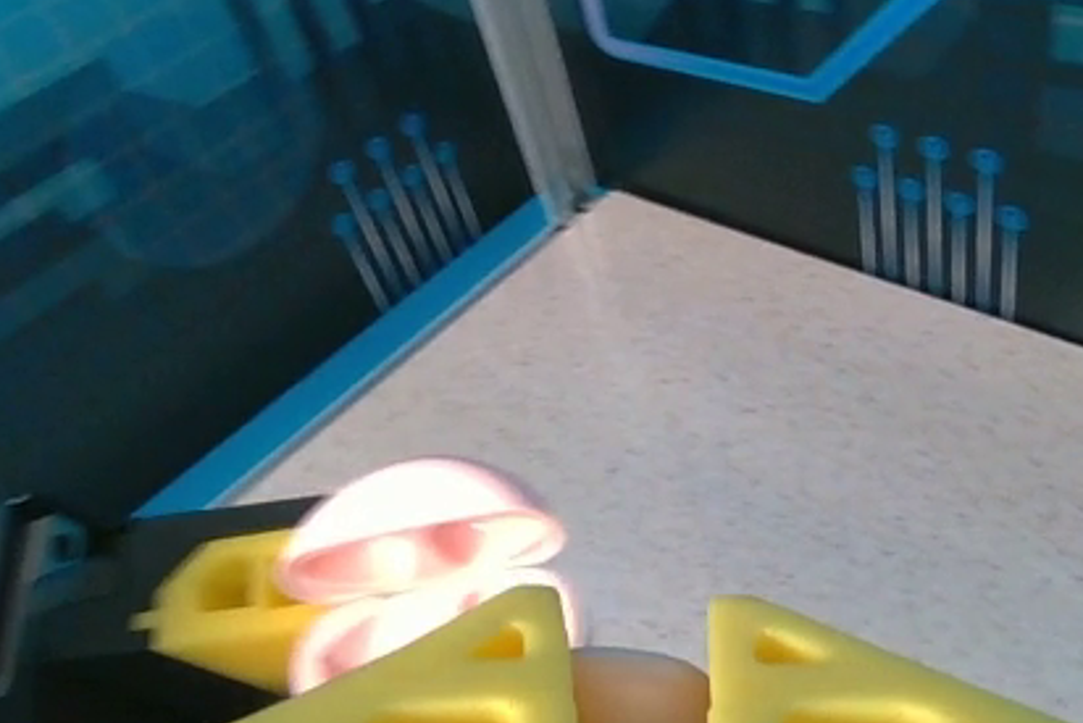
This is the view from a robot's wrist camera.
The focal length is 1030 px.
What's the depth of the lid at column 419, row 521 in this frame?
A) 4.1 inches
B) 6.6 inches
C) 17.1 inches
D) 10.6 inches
B
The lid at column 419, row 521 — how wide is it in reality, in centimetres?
2.2 centimetres
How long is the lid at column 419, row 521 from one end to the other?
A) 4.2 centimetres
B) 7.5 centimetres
A
